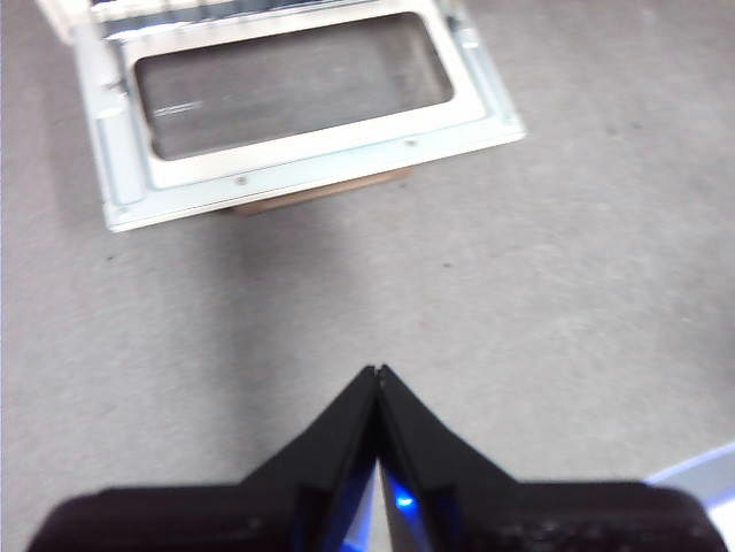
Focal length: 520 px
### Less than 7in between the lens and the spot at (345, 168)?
Nope.

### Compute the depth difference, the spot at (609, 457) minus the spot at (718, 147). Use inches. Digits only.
-3.7

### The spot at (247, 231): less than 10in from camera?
Nope.

